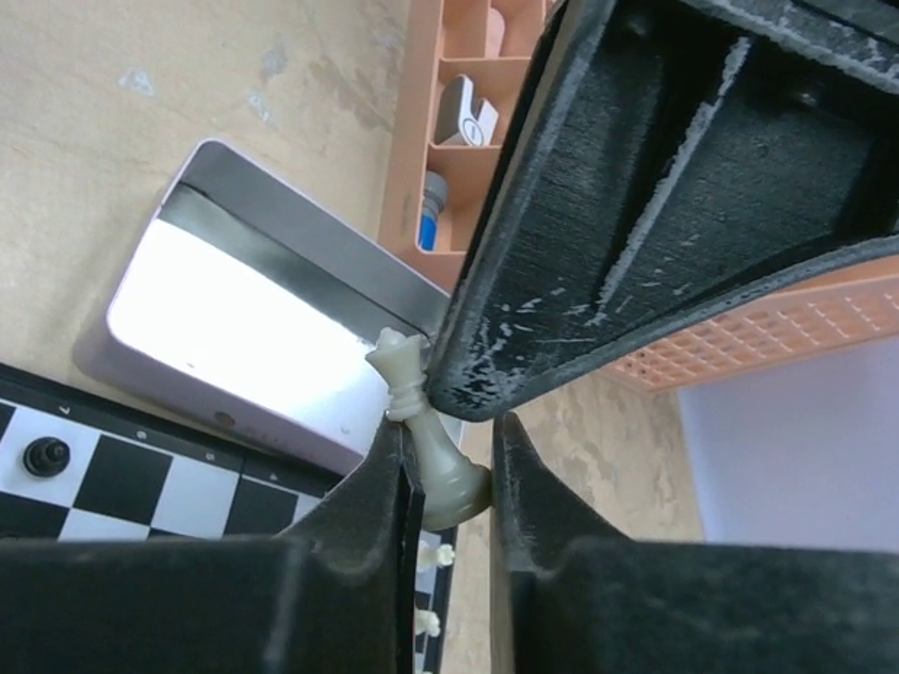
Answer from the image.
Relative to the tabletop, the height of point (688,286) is 26.2 centimeters.
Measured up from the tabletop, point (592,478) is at 0.0 centimeters.
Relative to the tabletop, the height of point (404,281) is 4.1 centimeters.
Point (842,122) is 28.9 centimeters above the tabletop.
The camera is 30.8 centimeters above the tabletop.
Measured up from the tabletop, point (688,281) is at 26.2 centimeters.
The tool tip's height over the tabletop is 20.0 centimeters.
